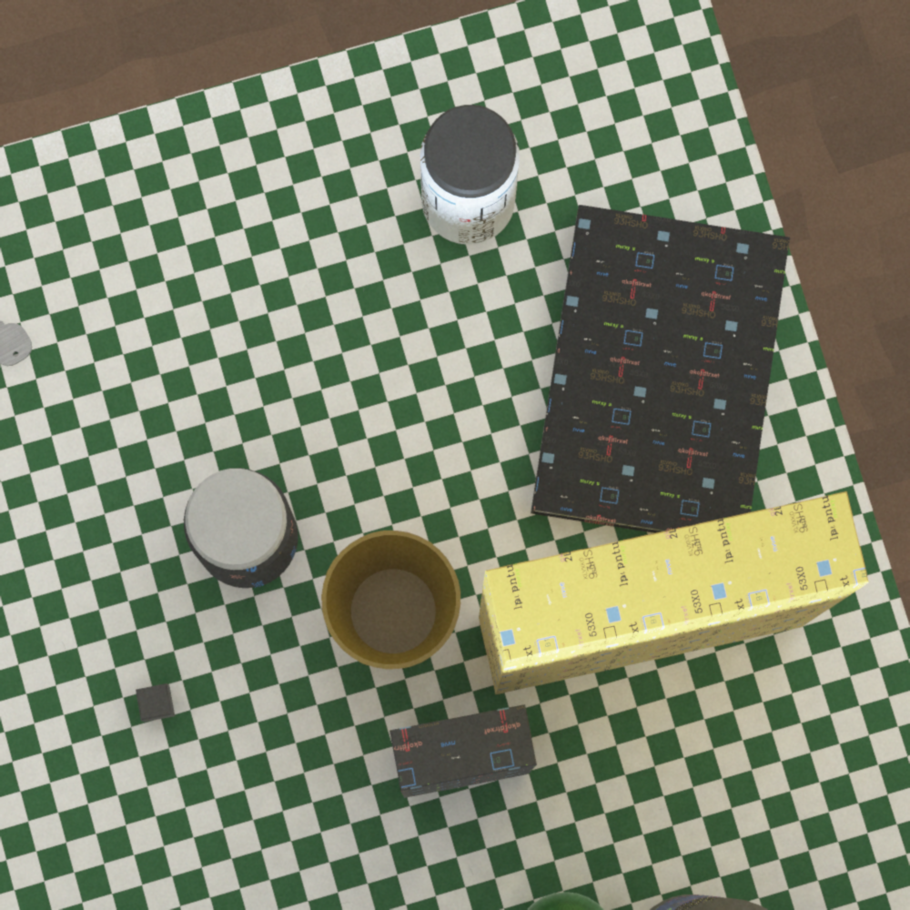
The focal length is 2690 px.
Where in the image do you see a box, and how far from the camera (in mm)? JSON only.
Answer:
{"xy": [463, 751], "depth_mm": 1619}

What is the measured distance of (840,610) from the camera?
1.801m

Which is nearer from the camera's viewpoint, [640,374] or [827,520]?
[827,520]

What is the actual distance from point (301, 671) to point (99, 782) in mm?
152

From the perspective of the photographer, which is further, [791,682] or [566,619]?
[791,682]

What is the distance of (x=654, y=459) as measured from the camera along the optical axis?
5.888ft

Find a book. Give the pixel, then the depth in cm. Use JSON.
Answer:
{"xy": [660, 372], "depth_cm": 180.4}

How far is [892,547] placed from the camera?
262.4cm

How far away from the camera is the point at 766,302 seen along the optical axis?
5.942 ft

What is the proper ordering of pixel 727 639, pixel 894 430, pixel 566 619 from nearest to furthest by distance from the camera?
pixel 566 619
pixel 727 639
pixel 894 430

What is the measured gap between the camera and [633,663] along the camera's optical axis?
70.46 inches

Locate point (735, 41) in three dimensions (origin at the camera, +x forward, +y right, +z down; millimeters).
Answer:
(2701, 282, -416)

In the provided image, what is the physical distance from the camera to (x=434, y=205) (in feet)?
5.786

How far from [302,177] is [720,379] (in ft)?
1.043

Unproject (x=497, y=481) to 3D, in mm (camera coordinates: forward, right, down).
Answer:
(1813, 29, 18)

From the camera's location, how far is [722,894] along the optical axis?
1.772 metres

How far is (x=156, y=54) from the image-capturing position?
2.696 metres

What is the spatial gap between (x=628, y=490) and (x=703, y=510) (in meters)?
0.052

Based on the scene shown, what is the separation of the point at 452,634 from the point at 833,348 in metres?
0.962
